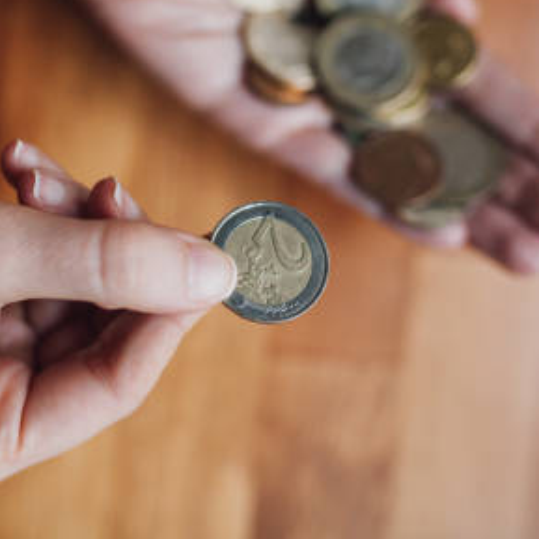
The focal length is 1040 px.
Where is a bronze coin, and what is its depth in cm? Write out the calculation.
Location: (398, 168)
Edges: (353, 163), (441, 174)
Apparent size = √((441 - 353)² + (174 - 163)²) = 89 px
True size ≈ 2.3 cm
Distance from the camera = focal length · true size / apparent size = 1040 · 2.3 / 89 = 26.9 cm
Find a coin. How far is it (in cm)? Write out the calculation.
Location: (273, 262)
Edges: (252, 204), (293, 317)
Apparent size = √((293 - 252)² + (317 - 204)²) = 120 px
True size ≈ 2.3 cm
Distance from the camera = focal length · true size / apparent size = 1040 · 2.3 / 120 = 19.9 cm
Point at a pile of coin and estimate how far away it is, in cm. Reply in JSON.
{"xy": [362, 56], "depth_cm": 27.1}
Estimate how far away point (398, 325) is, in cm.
29.5
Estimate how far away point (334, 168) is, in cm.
27.2
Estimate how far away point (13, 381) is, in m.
0.21
